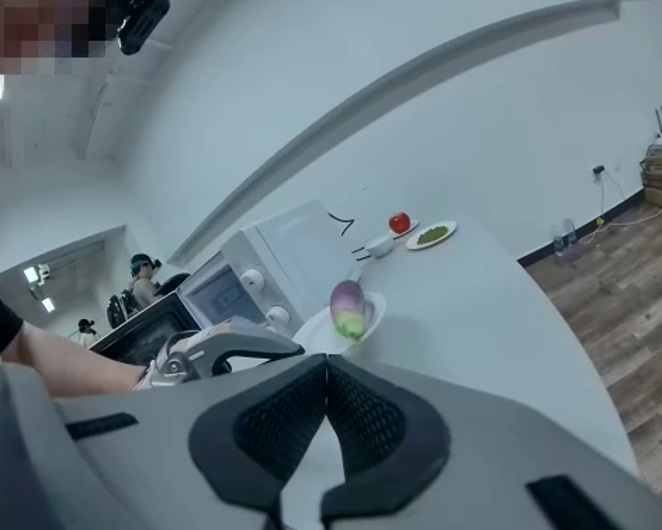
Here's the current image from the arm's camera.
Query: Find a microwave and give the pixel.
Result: (x=252, y=277)
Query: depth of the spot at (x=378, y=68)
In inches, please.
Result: 34.4 in
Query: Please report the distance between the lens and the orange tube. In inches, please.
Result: I can't answer that: there isn't an orange tube in the photo.
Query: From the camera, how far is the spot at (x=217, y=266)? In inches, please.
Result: 16.8 in
